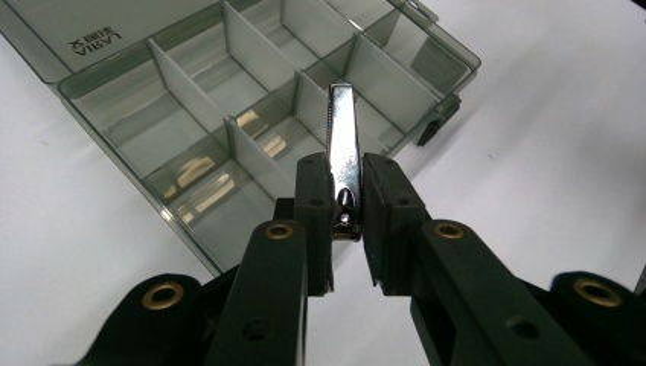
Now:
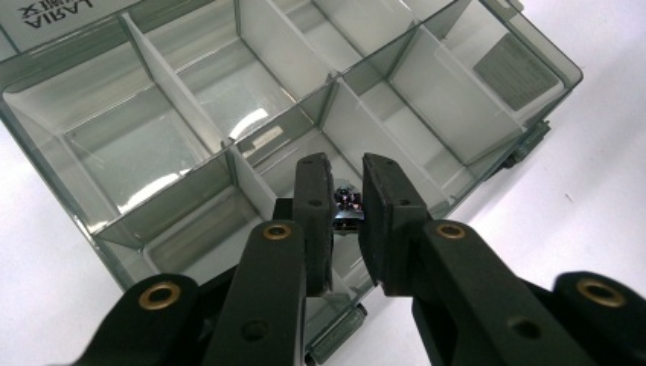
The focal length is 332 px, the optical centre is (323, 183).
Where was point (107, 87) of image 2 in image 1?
[132, 96]
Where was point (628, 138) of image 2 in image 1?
[536, 111]
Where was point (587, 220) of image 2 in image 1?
[507, 172]
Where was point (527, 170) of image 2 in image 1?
[458, 137]
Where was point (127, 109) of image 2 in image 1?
[147, 111]
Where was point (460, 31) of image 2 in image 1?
[399, 40]
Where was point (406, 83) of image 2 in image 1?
[357, 79]
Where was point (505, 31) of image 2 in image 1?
[426, 35]
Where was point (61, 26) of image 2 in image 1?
[102, 52]
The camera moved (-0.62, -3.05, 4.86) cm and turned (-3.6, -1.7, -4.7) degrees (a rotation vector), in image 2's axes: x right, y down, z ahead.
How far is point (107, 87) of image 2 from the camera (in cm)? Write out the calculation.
Same point in image 1: (132, 96)
Lens distortion: small
With the camera's turn undone = (132, 96) rotated by (3.6, 1.7, 4.7) degrees = (150, 60)
Parallax in x = 150 − 107 = 43 px
Pixels from centre = 150 − 323 = -173 px
Depth = (focal length × move right − pixels from centre × move ahead) ÷ parallax = (332 × (-0.62) − (-173) × 4.86) ÷ 43 = (-205.84 − (-840.78)) ÷ 43 = 634.94 ÷ 43 = 14.8 cm
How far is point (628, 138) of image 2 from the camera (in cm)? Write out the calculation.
Same point in image 1: (536, 111)
Lens distortion: small
With the camera's turn undone = (536, 111) rotated by (3.6, 1.7, 4.7) degrees = (560, 106)
Parallax in x = 560 − 628 = -68 px
Pixels from centre = 560 − 323 = 237 px
Depth = (focal length × move right − pixels from centre × move ahead) ÷ parallax = (332 × (-0.62) − 237 × 4.86) ÷ (-68) = (-205.84 − 1151.82) ÷ (-68) = -1357.66 ÷ (-68) = 20.0 cm
